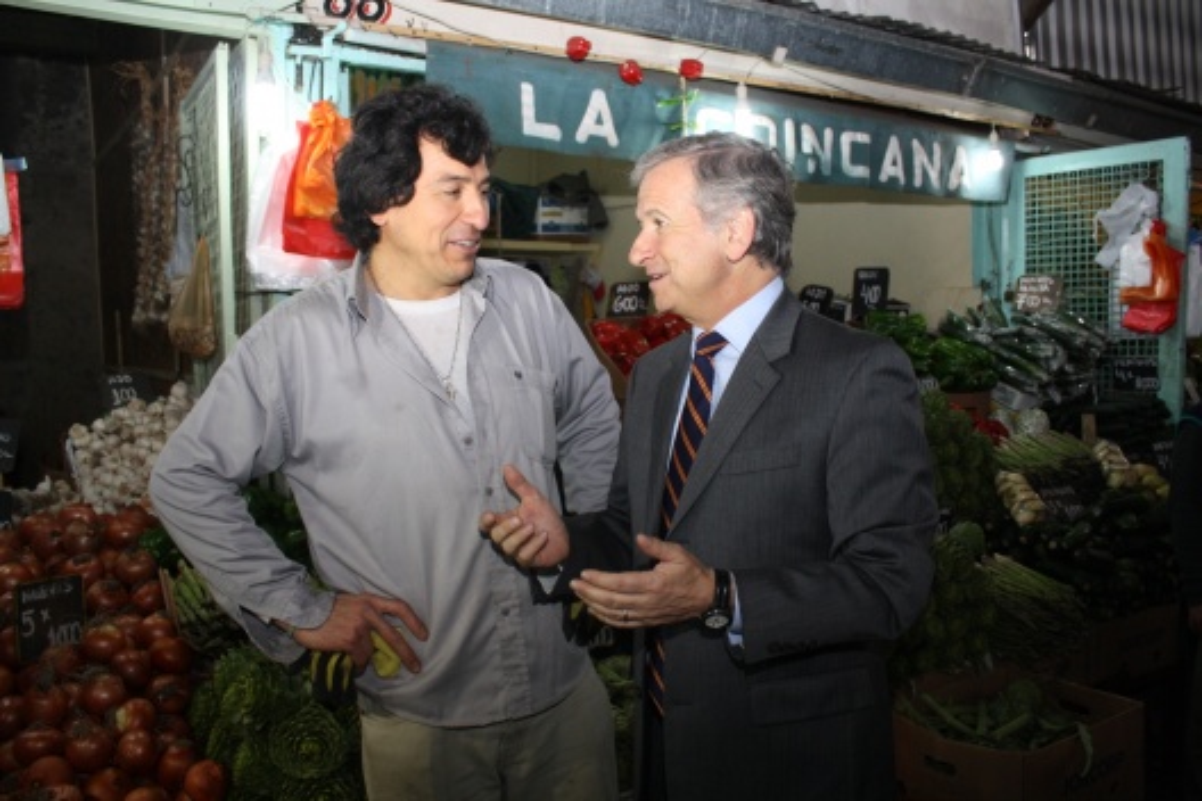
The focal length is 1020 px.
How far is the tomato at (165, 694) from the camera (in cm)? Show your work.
Edges: (145, 693), (190, 693)
Actual size: about 15.3 cm
Size in the image = 190 - 145 = 45 px
Distance from the camera = focal length * actual size / size in the image = 1020 * 15.3 / 45 = 346.8 cm
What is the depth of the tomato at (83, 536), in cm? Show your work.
Edges: (61, 539), (99, 539)
Actual size: about 15.0 cm
Size in the image = 99 - 61 = 38 px
Distance from the camera = focal length * actual size / size in the image = 1020 * 15.0 / 38 = 402.6 cm
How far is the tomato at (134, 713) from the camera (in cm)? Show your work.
Edges: (112, 715), (156, 715)
Actual size: about 13.9 cm
Size in the image = 156 - 112 = 44 px
Distance from the camera = focal length * actual size / size in the image = 1020 * 13.9 / 44 = 322.2 cm
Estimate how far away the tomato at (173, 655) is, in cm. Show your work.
Edges: (149, 654), (191, 654)
Actual size: about 14.5 cm
Size in the image = 191 - 149 = 42 px
Distance from the camera = focal length * actual size / size in the image = 1020 * 14.5 / 42 = 352.1 cm
